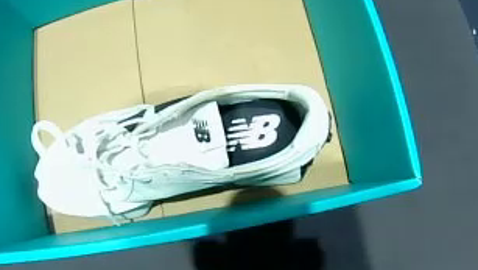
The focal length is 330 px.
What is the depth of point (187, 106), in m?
0.25
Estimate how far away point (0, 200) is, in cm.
24.3
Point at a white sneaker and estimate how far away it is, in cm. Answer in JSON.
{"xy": [240, 135], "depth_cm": 30.5}
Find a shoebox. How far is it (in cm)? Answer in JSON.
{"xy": [164, 2], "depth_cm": 35.7}
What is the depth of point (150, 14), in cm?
35.4
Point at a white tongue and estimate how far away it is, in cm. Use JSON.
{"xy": [195, 141], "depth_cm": 25.3}
